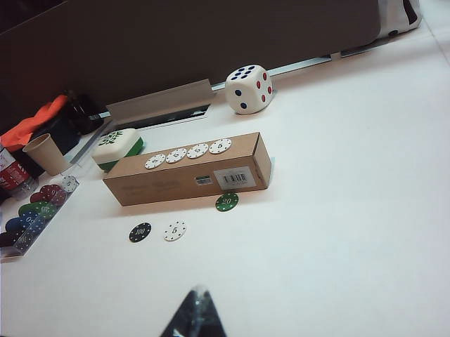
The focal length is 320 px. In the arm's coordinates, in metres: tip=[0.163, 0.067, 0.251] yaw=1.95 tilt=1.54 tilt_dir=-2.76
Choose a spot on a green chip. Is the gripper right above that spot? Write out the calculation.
Green chip: at (226, 202)
Going straight down, the gripper lands: below the picture
Error right in the picture ≈ -0.088 m
Error up in the picture ≈ 0.332 m
Picture right, in the arm's axes = (cos(yaw), sin(yaw)) = (cos(1.95), sin(1.95)) = (-0.370, 0.929)
Picture up, in the arm's axes = (-sin(yaw), cos(yaw)) = (-0.929, -0.370)
Move = error right × picture right + error up × picture up = -0.088 × (-0.370, 0.929) + 0.332 × (-0.929, -0.370) = (-0.276, -0.205) m
Target = tip + move = (0.163, 0.067) + (-0.276, -0.205) = (-0.113, -0.138) m
Distance to move = √((-0.276)² + (-0.205)²) = 0.344 m
Lined up (within 0.02 m)? 0.344 ≥ 0.02, so no
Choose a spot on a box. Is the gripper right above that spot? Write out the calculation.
Box: at (190, 172)
Going straight down, the gripper lands: below the picture
Error right in the picture ≈ -0.130 m
Error up in the picture ≈ 0.365 m
Picture right, in the arm's axes = (cos(yaw), sin(yaw)) = (cos(1.95), sin(1.95)) = (-0.370, 0.929)
Picture up, in the arm's axes = (-sin(yaw), cos(yaw)) = (-0.929, -0.370)
Move = error right × picture right + error up × picture up = -0.130 × (-0.370, 0.929) + 0.365 × (-0.929, -0.370) = (-0.291, -0.256) m
Target = tip + move = (0.163, 0.067) + (-0.291, -0.256) = (-0.128, -0.189) m
Distance to move = √((-0.291)² + (-0.256)²) = 0.388 m
Lined up (within 0.02 m)? 0.388 ≥ 0.02, so no
